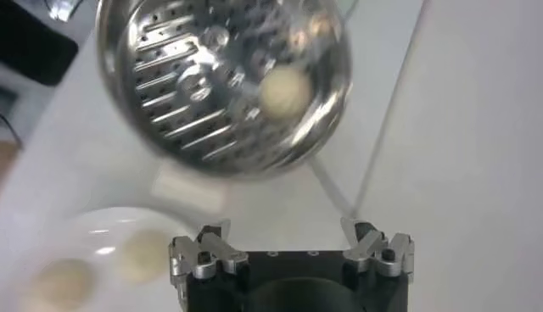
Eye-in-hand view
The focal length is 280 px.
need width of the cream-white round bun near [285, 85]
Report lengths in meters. Roughly 0.070 m
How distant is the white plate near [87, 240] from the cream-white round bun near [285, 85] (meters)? Roughly 0.389 m
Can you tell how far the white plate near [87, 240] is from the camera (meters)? Roughly 0.441 m
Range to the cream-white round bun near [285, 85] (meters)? Roughly 0.372 m
